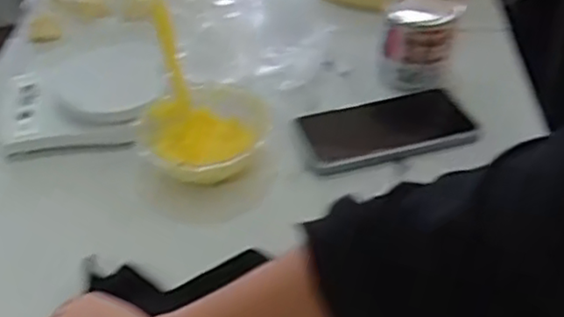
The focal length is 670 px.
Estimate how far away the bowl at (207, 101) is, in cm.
63.5
